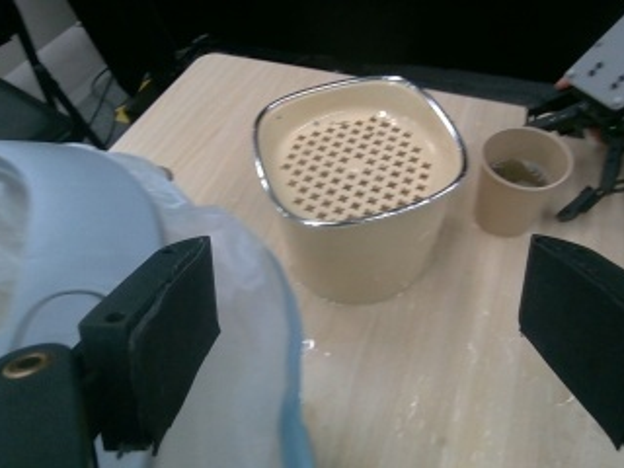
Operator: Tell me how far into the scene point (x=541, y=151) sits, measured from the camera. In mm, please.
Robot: 365
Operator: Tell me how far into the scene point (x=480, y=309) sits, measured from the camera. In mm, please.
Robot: 355
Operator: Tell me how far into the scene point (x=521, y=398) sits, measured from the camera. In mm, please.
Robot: 311
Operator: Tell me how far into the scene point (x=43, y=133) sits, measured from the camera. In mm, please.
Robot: 928
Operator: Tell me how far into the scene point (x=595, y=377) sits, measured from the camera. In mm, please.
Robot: 72
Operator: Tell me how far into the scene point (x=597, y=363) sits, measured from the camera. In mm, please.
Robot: 72
